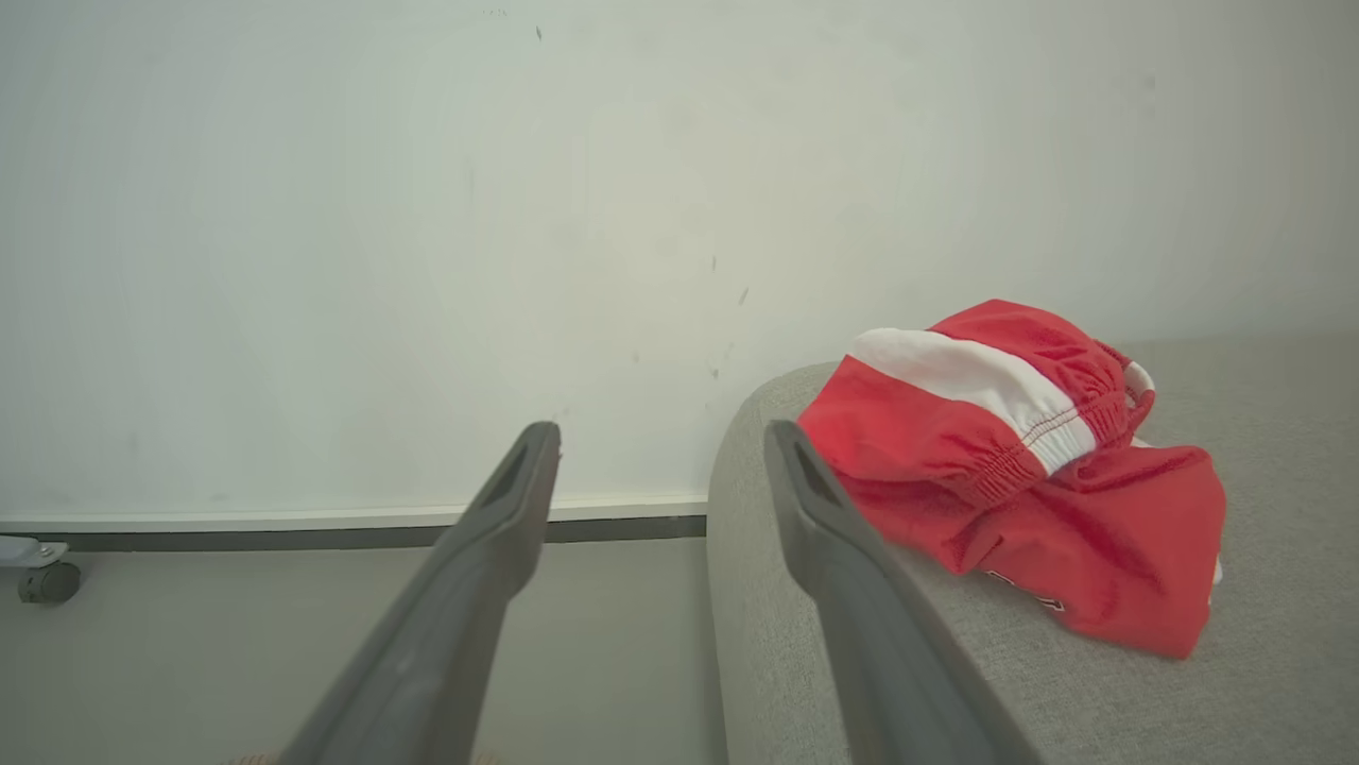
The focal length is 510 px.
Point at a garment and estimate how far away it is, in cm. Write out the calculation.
Pixel: (974, 415)
Edge pixels: (978, 569), (1091, 339)
Size in pixels = sqrt((1091 - 978)**2 + (569 - 339)**2) = 256 px
Real size ~ 10.8 cm
Depth = focal length * real size / size in pixels = 510 * 10.8 / 256 = 21.5 cm
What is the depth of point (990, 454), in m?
0.199
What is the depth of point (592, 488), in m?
0.666
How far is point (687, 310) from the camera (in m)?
0.550
